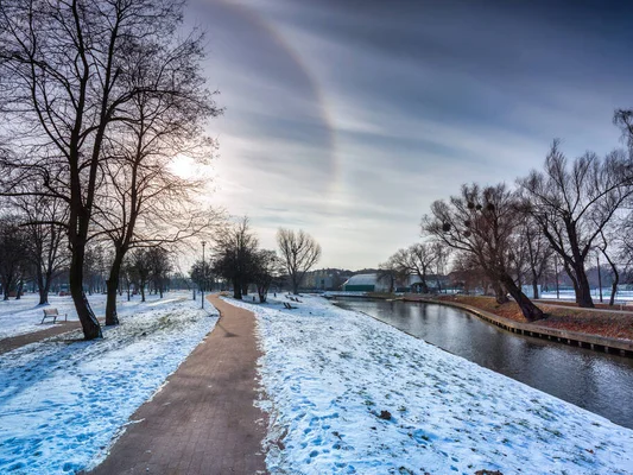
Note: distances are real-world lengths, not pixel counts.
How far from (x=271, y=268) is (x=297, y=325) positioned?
27.2m

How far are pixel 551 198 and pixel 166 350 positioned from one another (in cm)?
2826

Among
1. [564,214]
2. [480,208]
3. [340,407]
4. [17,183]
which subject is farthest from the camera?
[480,208]

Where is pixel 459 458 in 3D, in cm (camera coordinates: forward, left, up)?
(472, -194, -303)

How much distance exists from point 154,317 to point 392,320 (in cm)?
2105

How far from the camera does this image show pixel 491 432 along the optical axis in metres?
6.02

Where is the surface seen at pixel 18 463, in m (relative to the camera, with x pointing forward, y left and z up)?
(3.75, 3.39, -2.57)

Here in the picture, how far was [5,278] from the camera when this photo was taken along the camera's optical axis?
44246mm

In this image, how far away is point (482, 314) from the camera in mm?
35507

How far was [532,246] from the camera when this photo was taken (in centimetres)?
4118

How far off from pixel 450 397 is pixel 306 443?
461cm

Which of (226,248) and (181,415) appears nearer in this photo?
(181,415)

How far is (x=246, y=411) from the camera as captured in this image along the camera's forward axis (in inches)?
226

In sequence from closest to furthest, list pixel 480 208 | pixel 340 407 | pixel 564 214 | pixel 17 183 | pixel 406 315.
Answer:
pixel 340 407, pixel 17 183, pixel 564 214, pixel 480 208, pixel 406 315

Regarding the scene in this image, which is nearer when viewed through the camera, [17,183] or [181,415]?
[181,415]

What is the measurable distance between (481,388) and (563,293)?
246ft

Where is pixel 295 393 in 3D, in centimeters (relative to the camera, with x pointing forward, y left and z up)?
(650, 42, -299)

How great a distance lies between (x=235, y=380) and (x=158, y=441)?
295cm

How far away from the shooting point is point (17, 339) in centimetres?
1270

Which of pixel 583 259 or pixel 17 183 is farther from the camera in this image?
pixel 583 259

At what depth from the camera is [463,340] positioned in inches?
839

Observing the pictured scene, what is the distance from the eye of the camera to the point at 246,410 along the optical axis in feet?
19.0

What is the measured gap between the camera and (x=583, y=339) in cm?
1910
